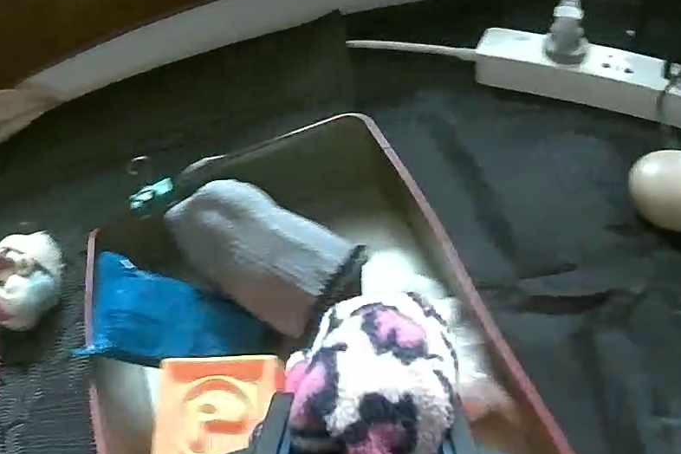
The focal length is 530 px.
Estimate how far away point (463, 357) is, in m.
0.22
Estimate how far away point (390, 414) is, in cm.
9.4
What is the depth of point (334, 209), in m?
0.33
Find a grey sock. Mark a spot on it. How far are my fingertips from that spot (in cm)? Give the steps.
Where the fingertips would meet: pixel (367, 419), depth: about 12.9 cm
Grey sock: pixel (275, 262), depth: about 24.8 cm
Forward = object depth - fingertip depth = 24.8 - 12.9 = 11.9 cm
Right of the fingertips: about -4.2 cm
Down from the fingertips: about -4.2 cm
Straight-line distance = sqrt(forward^2 + right^2 + down^2) = sqrt(11.9^2 + (-4.2)^2 + (-4.2)^2) = 13.3 cm
